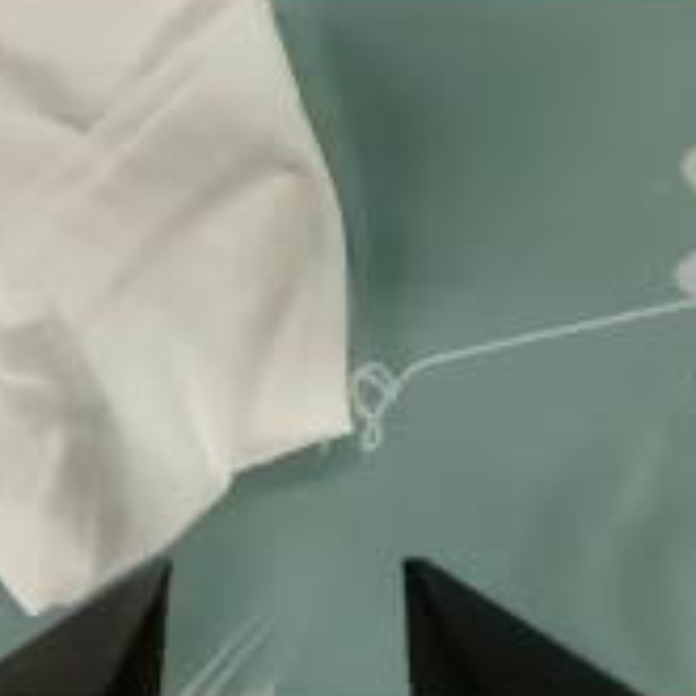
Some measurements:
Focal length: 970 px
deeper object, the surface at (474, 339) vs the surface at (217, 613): the surface at (217, 613)
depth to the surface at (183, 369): 252 mm
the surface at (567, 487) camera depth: 233 mm
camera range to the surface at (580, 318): 224 mm
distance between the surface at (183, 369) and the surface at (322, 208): 57 mm
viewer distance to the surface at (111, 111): 246 mm
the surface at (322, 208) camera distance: 234 mm
